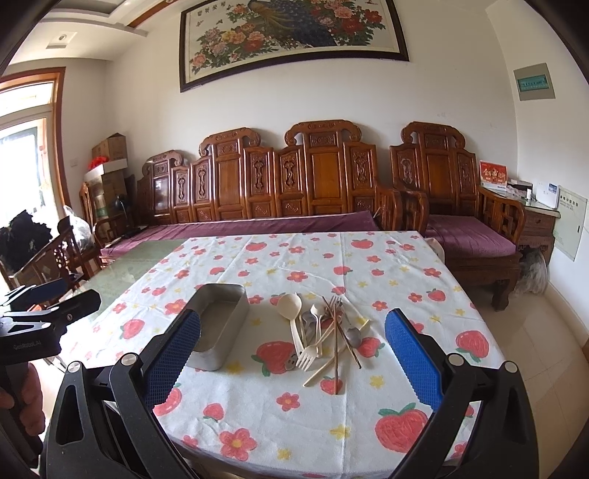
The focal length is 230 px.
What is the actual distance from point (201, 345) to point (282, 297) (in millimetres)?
206

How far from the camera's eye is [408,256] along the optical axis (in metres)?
0.649

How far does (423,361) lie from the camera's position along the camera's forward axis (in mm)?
70

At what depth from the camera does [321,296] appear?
0.527 meters

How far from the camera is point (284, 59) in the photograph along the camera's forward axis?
1.200 metres

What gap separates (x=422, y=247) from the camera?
0.690 m

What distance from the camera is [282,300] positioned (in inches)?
19.44

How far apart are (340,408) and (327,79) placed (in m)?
1.714

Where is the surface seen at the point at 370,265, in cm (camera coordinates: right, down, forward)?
(22.5, 4.8, 63.0)

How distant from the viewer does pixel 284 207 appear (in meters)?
1.540

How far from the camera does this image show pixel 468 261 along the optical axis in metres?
0.823

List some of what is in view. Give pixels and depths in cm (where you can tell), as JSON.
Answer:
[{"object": "carved wooden bench", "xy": [294, 184], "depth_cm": 149.2}, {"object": "cream fork", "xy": [308, 355], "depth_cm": 34.9}, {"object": "framed floral painting", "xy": [294, 33]}]

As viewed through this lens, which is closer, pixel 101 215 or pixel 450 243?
pixel 450 243

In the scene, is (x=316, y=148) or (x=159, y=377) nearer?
(x=159, y=377)

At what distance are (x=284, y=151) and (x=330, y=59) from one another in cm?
78.5

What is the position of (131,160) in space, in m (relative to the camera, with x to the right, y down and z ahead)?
(-1.628, -0.890, 1.737)

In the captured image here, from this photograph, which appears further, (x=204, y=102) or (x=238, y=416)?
(x=204, y=102)

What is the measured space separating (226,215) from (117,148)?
1456 mm
